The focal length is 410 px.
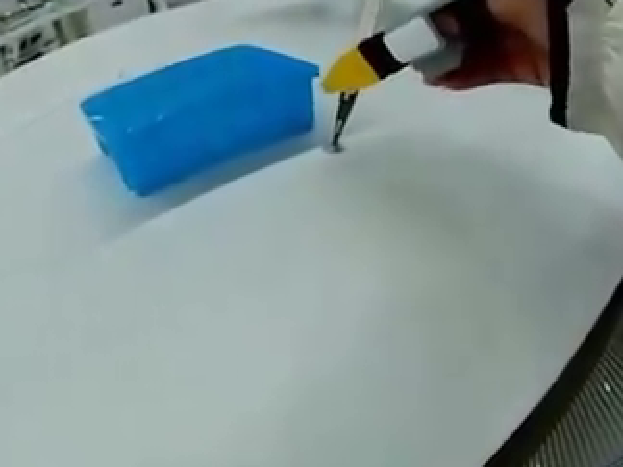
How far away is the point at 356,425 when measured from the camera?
150mm

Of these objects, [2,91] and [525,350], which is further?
[2,91]

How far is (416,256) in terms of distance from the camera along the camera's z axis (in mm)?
221

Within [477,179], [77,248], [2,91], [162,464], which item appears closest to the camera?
[162,464]

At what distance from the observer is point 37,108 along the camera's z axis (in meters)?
0.465

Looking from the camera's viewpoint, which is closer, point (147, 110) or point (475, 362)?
point (475, 362)

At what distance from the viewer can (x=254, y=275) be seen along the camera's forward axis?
0.210m

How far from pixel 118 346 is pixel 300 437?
0.100m

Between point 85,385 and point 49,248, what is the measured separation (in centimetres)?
12.1

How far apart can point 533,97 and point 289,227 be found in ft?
1.260

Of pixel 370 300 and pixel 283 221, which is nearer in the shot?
pixel 370 300

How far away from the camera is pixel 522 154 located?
12.40 inches

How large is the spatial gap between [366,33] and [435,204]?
445 mm

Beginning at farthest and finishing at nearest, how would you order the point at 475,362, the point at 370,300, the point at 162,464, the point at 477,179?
the point at 477,179 > the point at 370,300 > the point at 475,362 > the point at 162,464

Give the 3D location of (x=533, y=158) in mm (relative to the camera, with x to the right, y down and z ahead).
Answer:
(191, -74, 312)

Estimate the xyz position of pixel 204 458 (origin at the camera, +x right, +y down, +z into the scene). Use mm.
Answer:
(-41, 88, 138)

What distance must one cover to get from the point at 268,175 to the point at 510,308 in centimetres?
17.6

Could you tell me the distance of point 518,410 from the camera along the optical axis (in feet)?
0.502

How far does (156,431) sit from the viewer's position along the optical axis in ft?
0.476

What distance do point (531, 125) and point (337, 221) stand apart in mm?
265

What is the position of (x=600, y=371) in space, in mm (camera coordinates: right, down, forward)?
(160, 62, 170)

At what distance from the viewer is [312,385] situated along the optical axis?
6.44 inches

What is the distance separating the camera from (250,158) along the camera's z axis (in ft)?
0.978
